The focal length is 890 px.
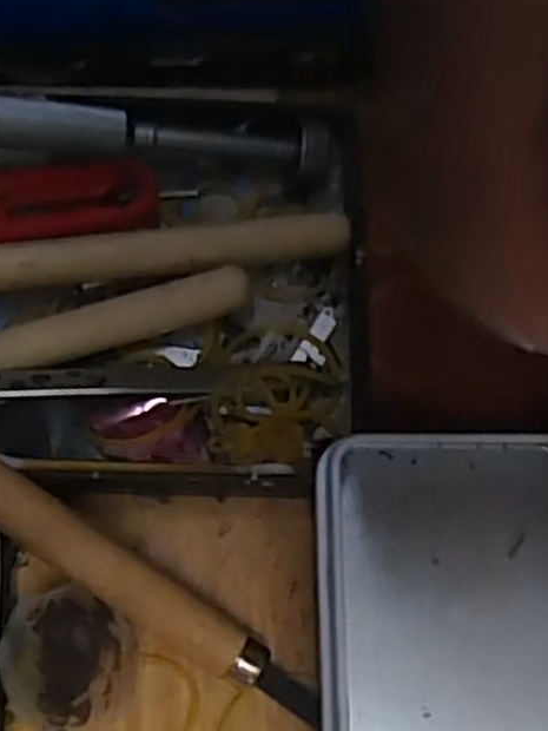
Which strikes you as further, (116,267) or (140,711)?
(116,267)

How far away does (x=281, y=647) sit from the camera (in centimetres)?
18.8

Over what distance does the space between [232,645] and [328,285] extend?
90 mm

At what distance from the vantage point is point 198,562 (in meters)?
0.195

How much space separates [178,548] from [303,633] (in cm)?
3.3

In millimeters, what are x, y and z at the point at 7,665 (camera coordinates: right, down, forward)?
(-52, 59, 169)

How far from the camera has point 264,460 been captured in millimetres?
197

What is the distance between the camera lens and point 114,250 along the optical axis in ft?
0.672

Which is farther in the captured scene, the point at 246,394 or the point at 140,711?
the point at 246,394

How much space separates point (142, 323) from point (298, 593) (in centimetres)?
7.0

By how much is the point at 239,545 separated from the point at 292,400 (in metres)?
0.035

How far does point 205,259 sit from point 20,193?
0.049 metres

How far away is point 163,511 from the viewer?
199 millimetres

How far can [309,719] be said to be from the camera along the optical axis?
18.1 cm

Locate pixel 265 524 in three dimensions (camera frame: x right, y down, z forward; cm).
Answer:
(-0.2, 3.6, 20.0)

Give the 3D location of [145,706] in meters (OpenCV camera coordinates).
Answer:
(-0.027, 0.071, 0.180)

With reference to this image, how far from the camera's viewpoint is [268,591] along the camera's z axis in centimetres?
19.3

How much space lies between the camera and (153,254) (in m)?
0.206

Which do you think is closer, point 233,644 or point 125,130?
point 233,644

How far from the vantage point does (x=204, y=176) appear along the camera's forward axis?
22.8 centimetres

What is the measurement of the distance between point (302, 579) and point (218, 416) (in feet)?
0.135
